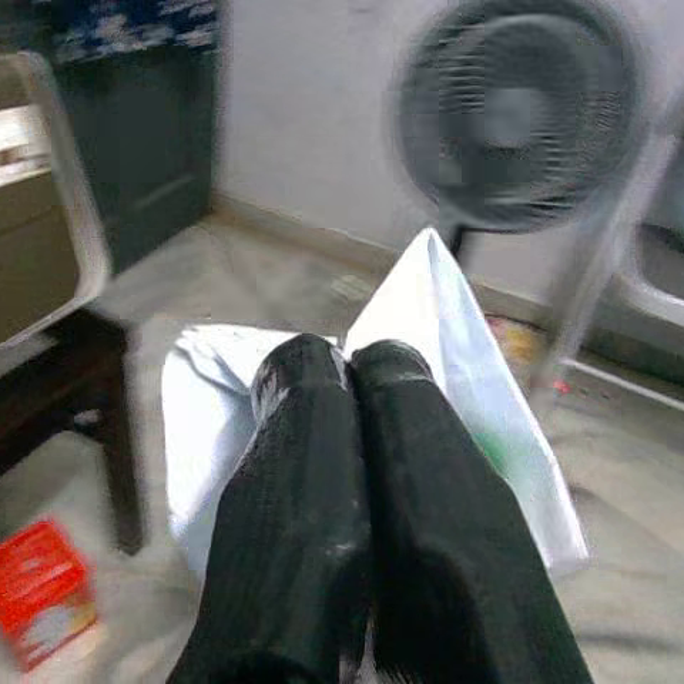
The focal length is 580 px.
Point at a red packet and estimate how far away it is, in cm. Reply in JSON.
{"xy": [33, 590], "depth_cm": 71.1}
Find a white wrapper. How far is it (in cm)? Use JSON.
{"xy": [459, 344], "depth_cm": 12.2}
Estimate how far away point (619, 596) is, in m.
0.905
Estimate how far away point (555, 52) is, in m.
0.574
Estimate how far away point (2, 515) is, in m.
0.892
